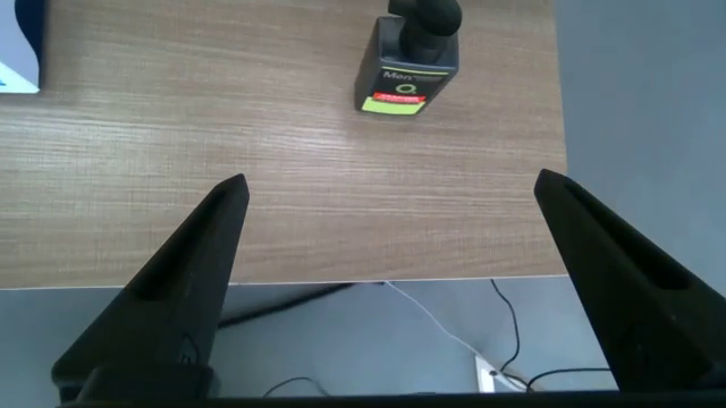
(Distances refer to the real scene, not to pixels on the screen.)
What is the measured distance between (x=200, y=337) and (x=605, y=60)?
1536mm

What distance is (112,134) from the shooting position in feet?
0.982

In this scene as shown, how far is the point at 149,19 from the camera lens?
31.6 cm

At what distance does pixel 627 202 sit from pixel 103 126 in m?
1.364

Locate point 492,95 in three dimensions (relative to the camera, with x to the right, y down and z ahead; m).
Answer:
(0.135, -0.110, 0.377)

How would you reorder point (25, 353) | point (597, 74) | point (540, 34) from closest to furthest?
1. point (540, 34)
2. point (25, 353)
3. point (597, 74)

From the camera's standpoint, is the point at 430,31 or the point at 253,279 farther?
the point at 253,279

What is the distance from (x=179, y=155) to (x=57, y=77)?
0.114 metres

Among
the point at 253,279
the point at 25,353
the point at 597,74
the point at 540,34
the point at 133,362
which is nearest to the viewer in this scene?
the point at 133,362

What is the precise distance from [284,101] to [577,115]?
1161 millimetres

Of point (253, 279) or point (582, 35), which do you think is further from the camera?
point (582, 35)

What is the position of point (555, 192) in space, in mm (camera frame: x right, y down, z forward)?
(58, -3, 109)

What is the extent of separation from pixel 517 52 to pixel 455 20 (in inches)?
8.04

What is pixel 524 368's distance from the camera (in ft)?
3.430

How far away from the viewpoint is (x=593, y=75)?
1221 mm

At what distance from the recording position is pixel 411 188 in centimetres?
34.7

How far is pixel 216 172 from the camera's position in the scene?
0.315 metres

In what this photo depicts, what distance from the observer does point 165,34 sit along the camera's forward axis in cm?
31.7

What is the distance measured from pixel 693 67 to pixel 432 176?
1.517 m

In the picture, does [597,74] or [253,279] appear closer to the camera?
[253,279]

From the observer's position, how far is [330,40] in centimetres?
34.8

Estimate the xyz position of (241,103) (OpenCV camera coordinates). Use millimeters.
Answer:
(-106, -88, 325)

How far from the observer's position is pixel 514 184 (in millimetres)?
367
